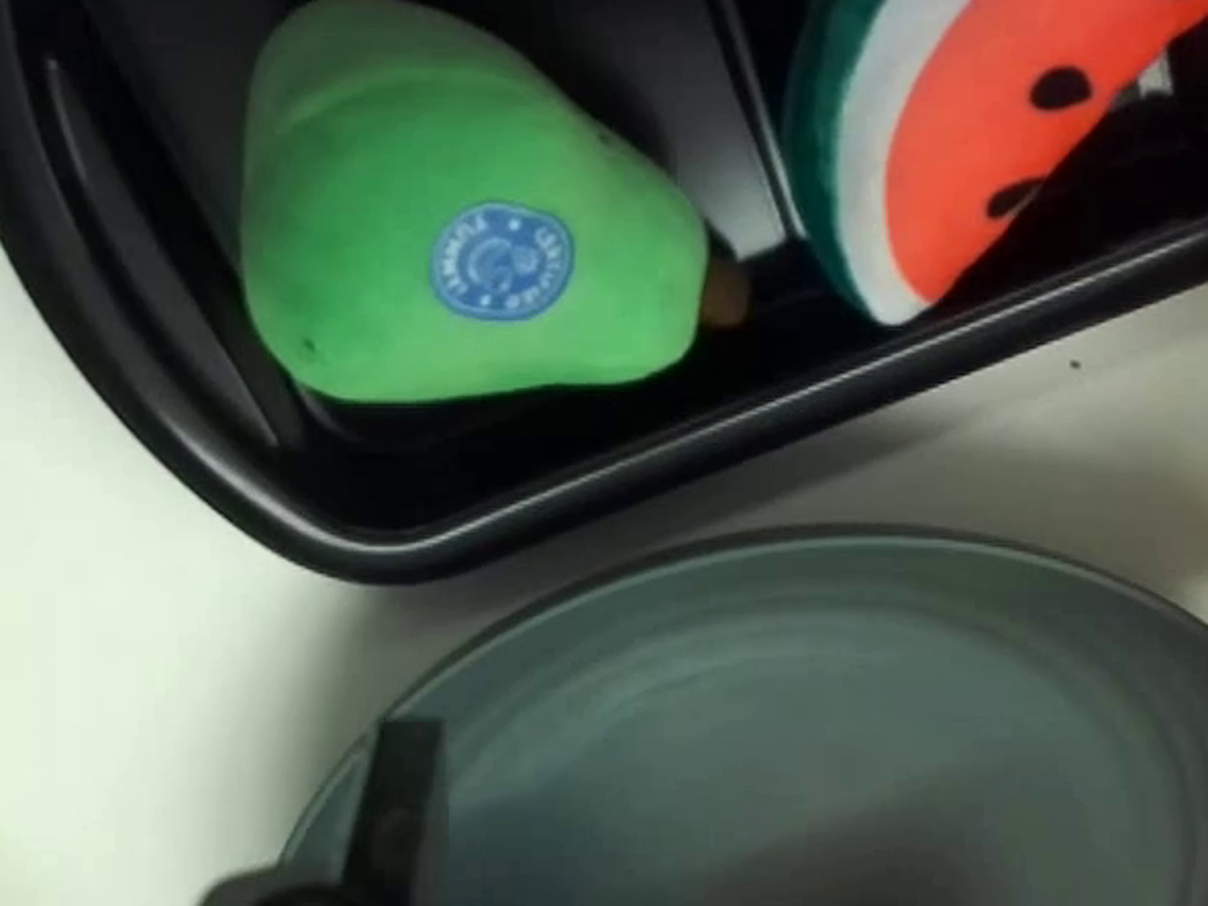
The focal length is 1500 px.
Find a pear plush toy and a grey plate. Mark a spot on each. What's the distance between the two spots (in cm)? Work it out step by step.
Pear plush toy: pixel (470, 245), depth ≈ 21.9 cm
Grey plate: pixel (849, 735), depth ≈ 34.9 cm
Difference across the image ≈ 11.8 cm
Depth difference = 34.9 - 21.9 = 13.0 cm
Straight-line distance = √(difference across the image² + depth difference²) = √(11.8² + 13.0²) = 17.6 cm
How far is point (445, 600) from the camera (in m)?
0.33
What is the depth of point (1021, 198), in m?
0.25
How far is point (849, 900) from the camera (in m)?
0.38
